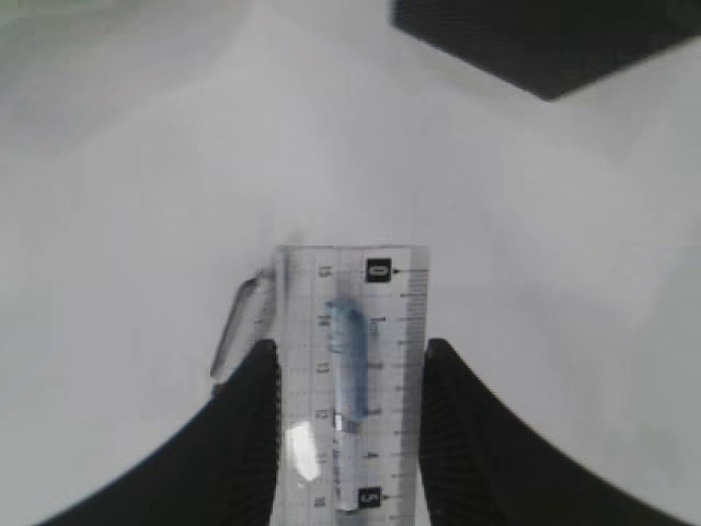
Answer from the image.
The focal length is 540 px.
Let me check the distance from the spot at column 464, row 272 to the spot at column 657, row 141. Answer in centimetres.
8.4 cm
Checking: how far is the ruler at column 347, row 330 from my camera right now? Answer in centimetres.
11.5 cm
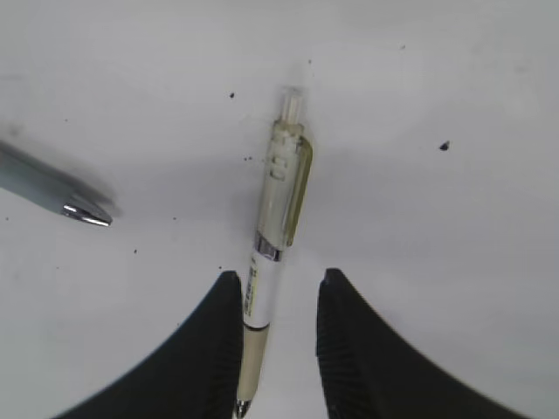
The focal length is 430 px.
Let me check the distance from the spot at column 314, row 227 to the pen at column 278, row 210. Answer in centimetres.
2.0 cm
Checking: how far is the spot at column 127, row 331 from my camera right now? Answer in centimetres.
19.0 cm
